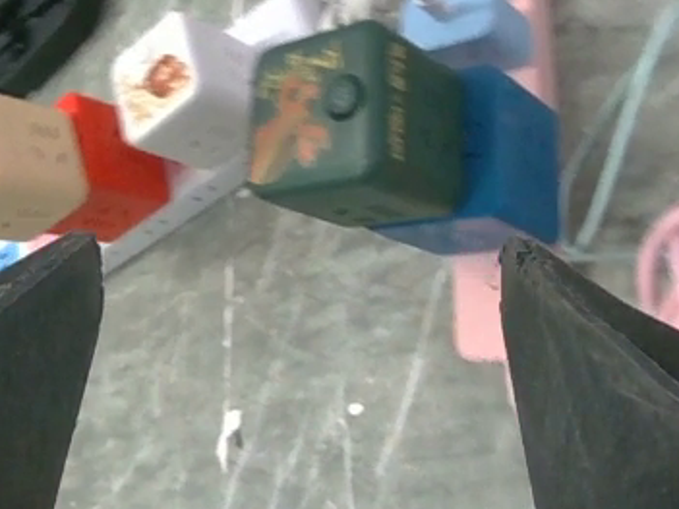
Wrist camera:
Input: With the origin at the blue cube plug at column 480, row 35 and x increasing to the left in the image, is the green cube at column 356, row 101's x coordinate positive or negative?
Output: positive
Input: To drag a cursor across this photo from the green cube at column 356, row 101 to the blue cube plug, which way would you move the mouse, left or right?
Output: right
